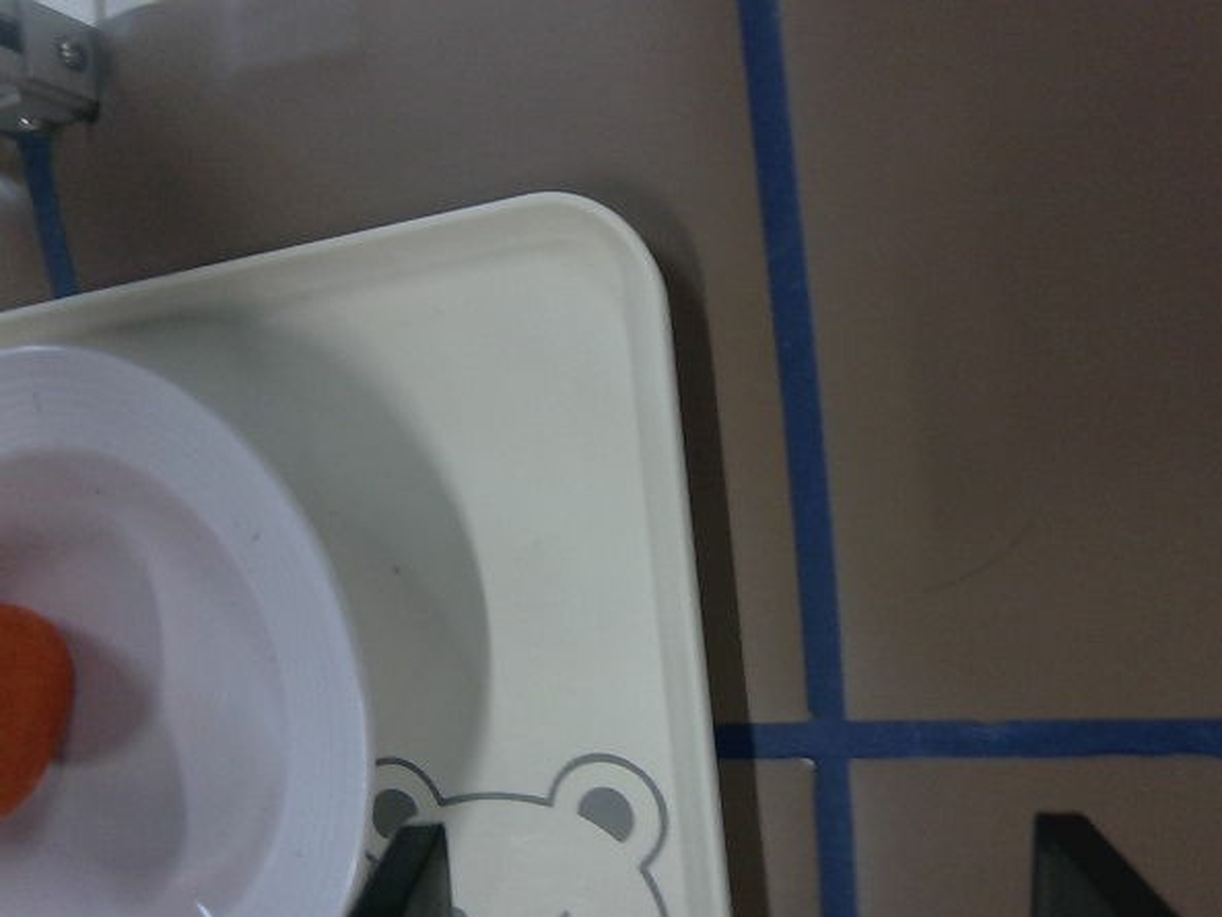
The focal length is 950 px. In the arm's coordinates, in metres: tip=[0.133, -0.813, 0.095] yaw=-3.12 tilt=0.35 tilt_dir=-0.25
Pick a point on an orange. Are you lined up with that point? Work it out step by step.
Orange: at (34, 654)
Where the gripper would land: (830, 721)
Gap right in the image ≈ -0.254 m
Gap up in the image ≈ 0.009 m
Image right, in the arm's axes = (cos(yaw), sin(yaw)) = (cos(-3.12), sin(-3.12)) = (-1.000, -0.022)
Image up, in the arm's axes = (-sin(yaw), cos(yaw)) = (0.022, -1.000)
Move = gap right · image right + gap up · image up = -0.254 · (-1.000, -0.022) + 0.009 · (0.022, -1.000) = (0.254, -0.003) m
Goal = tip + move = (0.133, -0.813) + (0.254, -0.003) = (0.387, -0.816) m
Length of the move = √(0.254² + (-0.003)²) = 0.254 m
Lined up (within 0.02 m)? 0.254 ≥ 0.02, so no
